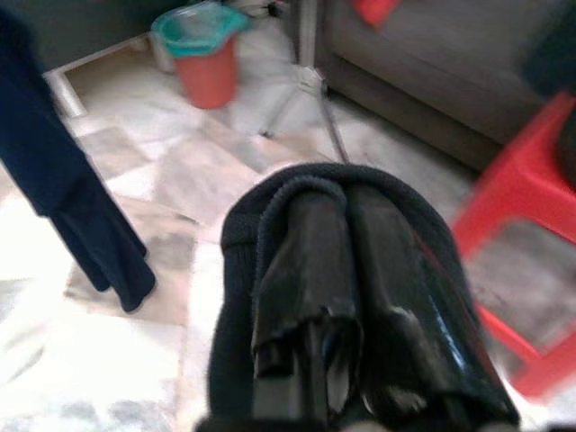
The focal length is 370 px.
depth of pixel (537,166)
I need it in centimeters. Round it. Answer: 50 cm
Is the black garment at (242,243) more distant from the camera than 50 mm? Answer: yes
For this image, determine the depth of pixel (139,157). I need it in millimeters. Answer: 1206 mm
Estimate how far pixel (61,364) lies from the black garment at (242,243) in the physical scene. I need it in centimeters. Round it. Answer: 90 cm
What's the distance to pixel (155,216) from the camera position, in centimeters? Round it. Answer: 105 cm
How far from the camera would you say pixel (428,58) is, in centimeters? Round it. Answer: 85 cm
